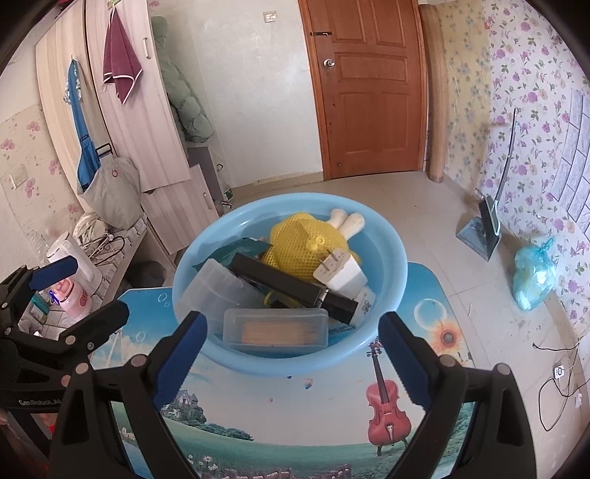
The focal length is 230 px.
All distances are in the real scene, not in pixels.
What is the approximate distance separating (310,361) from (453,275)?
105.7 cm

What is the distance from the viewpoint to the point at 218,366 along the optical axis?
0.235 meters

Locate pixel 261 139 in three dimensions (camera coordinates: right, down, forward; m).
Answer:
(-0.229, -0.696, 1.455)

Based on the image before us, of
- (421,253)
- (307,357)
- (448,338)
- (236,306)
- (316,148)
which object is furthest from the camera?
(316,148)

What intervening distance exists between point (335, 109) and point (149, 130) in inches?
46.10

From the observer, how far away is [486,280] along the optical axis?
0.811 m

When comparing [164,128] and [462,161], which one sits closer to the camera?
[164,128]

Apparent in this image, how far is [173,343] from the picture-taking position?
0.245 ft

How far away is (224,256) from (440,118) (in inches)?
69.10

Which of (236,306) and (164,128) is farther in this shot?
(164,128)

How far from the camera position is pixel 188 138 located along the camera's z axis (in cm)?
110.9

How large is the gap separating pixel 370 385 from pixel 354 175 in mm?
1688

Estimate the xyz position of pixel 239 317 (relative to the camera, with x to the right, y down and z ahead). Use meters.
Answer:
(-0.046, 0.065, 0.179)

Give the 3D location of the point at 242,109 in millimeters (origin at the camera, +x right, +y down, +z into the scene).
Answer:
(-340, -861, 1292)

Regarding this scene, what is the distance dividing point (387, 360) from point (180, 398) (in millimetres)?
250

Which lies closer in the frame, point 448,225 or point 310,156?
point 448,225

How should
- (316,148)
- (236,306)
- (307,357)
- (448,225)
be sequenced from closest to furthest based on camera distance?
(307,357)
(236,306)
(448,225)
(316,148)

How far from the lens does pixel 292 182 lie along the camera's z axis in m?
1.678

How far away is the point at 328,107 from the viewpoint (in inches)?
52.94

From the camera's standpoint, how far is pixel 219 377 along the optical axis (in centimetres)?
22.3

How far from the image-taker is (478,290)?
787 millimetres

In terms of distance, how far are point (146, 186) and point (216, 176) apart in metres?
0.557

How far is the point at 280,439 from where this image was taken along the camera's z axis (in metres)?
0.160
